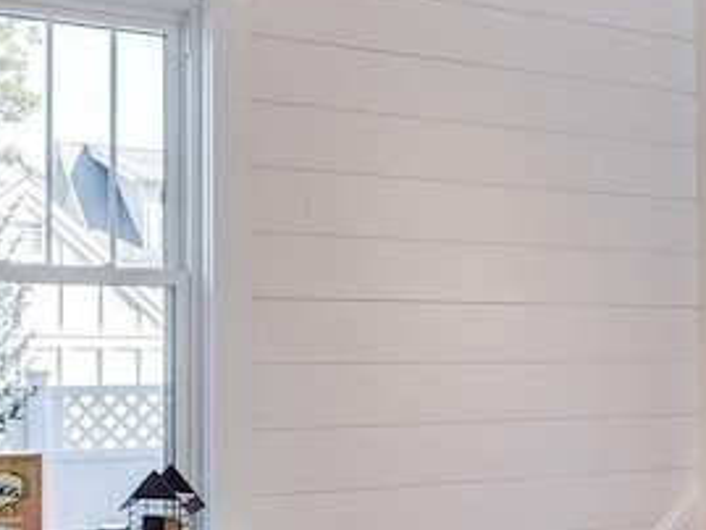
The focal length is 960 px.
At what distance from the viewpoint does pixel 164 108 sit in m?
2.56

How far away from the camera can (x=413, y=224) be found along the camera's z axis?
2.75 meters

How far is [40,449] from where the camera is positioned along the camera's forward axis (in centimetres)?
231

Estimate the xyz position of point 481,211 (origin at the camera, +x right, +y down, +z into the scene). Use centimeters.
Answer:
(36, -15, 286)

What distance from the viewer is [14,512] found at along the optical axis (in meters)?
2.08

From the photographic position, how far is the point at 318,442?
2.54 metres

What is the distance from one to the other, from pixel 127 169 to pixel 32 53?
364mm

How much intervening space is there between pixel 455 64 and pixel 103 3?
1.00m

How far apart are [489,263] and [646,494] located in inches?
37.1

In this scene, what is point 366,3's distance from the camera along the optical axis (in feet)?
8.95

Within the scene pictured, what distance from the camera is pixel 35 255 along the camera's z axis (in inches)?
92.3

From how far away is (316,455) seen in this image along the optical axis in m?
2.54

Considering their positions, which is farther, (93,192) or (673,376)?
(673,376)

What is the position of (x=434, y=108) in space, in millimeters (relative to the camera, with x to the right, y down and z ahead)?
(221, -435, 2814)

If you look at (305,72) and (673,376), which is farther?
(673,376)

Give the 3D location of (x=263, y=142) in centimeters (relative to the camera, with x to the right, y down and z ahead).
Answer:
(-24, -31, 254)

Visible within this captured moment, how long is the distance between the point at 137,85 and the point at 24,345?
743 mm

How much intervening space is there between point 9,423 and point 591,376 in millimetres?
1744

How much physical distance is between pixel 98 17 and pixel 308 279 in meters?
0.86

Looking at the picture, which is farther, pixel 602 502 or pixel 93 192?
pixel 602 502

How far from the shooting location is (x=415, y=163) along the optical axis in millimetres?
2769
